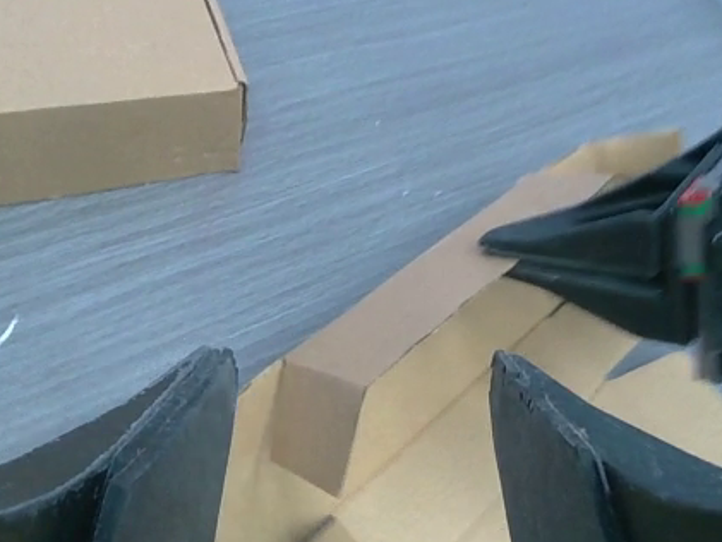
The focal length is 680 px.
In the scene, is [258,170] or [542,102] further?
[542,102]

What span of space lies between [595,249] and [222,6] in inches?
13.15

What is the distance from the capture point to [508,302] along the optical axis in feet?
1.247

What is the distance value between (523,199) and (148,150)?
19.6cm

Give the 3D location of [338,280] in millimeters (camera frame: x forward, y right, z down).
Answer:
(375, -12, 5)

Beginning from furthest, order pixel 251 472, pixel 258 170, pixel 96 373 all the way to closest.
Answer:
pixel 258 170 > pixel 96 373 > pixel 251 472

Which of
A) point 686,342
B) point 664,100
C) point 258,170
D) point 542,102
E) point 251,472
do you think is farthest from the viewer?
point 664,100

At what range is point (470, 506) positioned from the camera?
0.323m

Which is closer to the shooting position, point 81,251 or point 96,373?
point 96,373

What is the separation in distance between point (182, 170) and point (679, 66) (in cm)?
42.7

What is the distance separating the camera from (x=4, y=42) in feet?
1.073

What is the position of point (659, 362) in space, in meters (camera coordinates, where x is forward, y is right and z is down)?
(0.397, 0.179, 0.055)

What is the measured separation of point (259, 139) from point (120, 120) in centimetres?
9.5

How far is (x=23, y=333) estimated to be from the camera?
320 mm

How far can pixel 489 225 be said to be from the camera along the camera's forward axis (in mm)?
299

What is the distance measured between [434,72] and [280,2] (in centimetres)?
12.0

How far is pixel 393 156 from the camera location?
0.432m

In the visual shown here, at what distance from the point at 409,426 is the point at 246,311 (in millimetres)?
103

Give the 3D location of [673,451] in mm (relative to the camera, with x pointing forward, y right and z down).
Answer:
(89, 42, 25)

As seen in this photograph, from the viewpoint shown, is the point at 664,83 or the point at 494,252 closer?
the point at 494,252

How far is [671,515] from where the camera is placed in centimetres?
6.1

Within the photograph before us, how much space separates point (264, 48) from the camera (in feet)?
1.493

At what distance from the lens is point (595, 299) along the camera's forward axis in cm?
25.5
